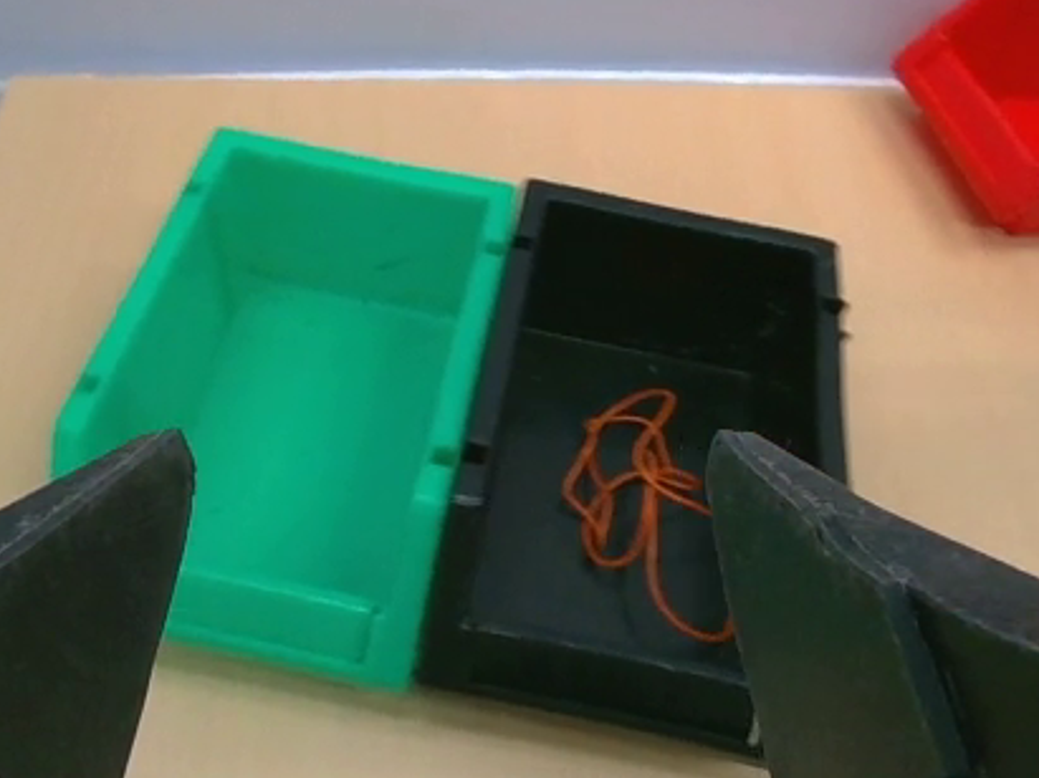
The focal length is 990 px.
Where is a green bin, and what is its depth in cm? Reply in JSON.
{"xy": [302, 329], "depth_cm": 41.7}
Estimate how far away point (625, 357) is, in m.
0.419
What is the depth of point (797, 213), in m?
0.486
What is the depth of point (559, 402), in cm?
40.2
